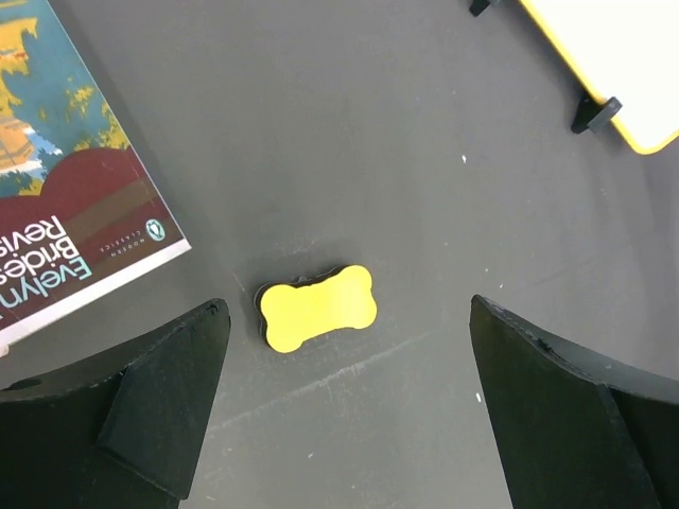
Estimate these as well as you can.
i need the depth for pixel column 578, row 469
0.078m.

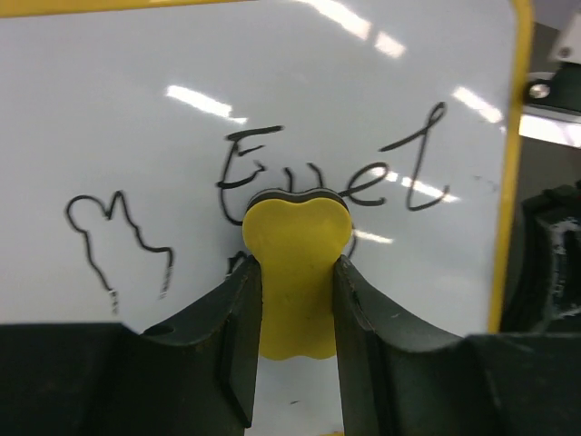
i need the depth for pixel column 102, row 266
0.143m.

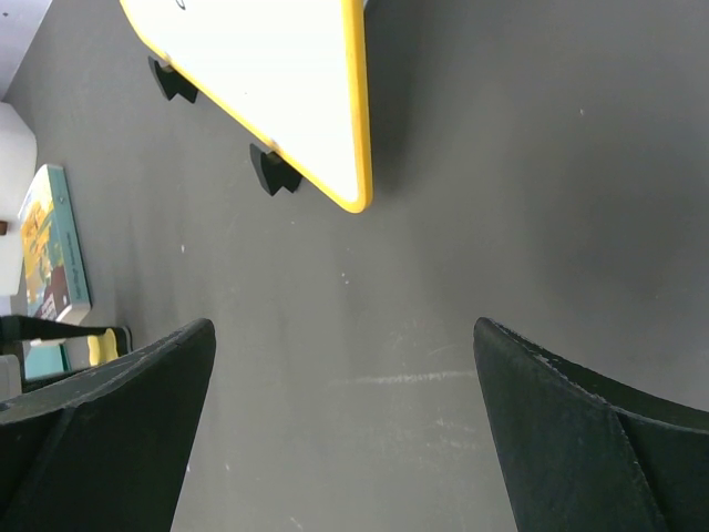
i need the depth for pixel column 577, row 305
0.172m.

